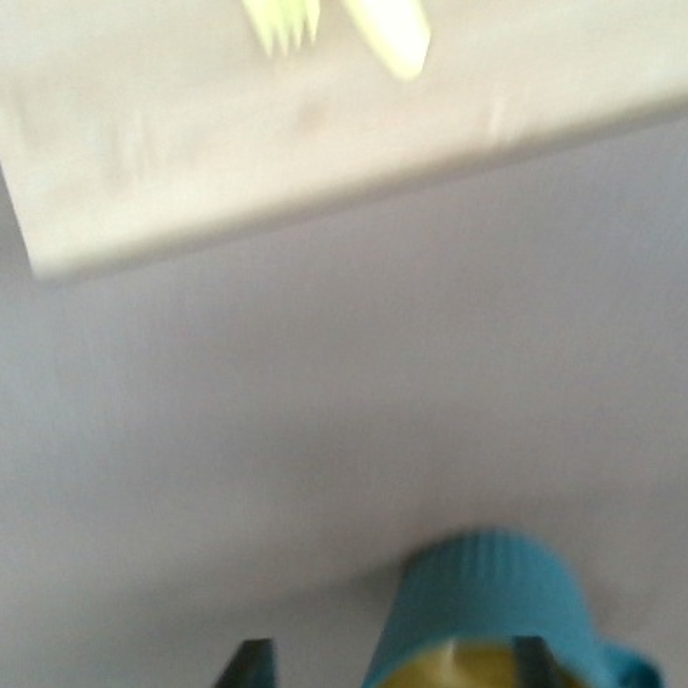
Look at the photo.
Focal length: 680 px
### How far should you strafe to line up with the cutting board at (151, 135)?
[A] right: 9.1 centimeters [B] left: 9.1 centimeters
B

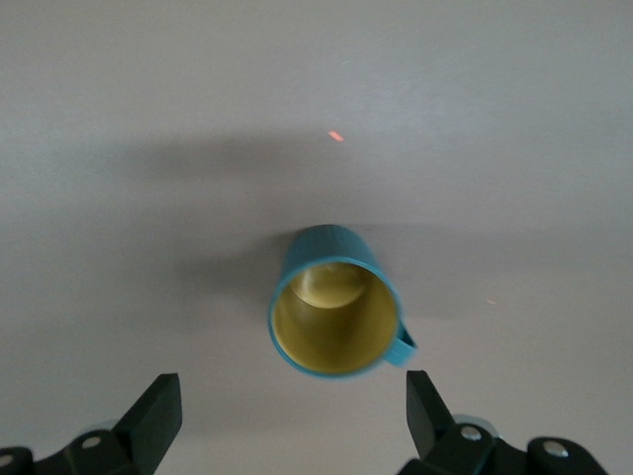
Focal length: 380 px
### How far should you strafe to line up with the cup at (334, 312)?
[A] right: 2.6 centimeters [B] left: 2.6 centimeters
A

